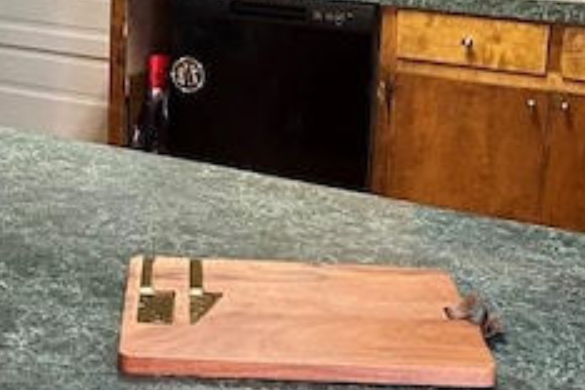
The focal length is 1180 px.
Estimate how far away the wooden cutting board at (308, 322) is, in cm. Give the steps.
Opposite edges: (121, 315), (487, 329)
Physical span ≈ 31.9 cm
Span in pixels = √((487 − 121)² + (329 − 315)²) = 366 px
Distance from the camera = focal length × physical span / span in pixels = 1180 × 31.9 / 366 = 102.8 cm
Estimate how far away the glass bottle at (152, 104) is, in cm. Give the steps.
Opposite edges: (159, 53), (148, 151)
Physical span ≈ 28.9 cm
Span in pixels = √((159 − 148)² + (151 − 53)²) = 99 px
Distance from the camera = focal length × physical span / span in pixels = 1180 × 28.9 / 99 = 344.5 cm
